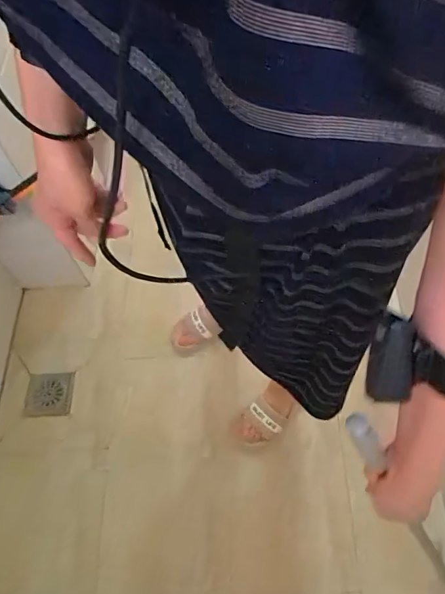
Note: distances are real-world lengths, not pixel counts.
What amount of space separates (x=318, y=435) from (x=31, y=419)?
2.530 feet

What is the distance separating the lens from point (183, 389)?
1217 mm

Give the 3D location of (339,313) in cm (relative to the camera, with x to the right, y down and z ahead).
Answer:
(13.0, 1.9, 46.8)

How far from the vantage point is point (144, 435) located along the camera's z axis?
115.6 cm

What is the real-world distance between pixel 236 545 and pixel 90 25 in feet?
3.47

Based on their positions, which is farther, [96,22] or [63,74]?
[63,74]

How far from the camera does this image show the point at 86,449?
1.15 meters

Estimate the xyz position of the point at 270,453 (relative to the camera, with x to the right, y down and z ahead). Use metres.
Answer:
(0.129, 0.409, 1.106)

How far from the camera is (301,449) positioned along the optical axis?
110.3 centimetres

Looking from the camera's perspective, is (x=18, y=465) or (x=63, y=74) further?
(x=18, y=465)

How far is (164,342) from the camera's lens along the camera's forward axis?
129.0 centimetres

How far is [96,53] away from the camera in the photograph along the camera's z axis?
25.3cm

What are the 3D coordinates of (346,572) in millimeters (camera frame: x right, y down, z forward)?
(293, 650, 962)

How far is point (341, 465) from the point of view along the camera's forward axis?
3.528 feet

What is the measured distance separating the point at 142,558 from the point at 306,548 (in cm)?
38.0

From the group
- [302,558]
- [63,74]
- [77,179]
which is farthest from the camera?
[302,558]

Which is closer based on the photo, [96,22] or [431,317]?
[96,22]

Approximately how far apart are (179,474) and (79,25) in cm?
103.2

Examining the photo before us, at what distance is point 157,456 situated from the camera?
3.672ft

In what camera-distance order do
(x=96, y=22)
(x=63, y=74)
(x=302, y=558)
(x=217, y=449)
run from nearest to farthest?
1. (x=96, y=22)
2. (x=63, y=74)
3. (x=302, y=558)
4. (x=217, y=449)

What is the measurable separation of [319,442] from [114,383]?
591 mm

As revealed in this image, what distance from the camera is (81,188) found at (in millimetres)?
467

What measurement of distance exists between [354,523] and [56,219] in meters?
0.97
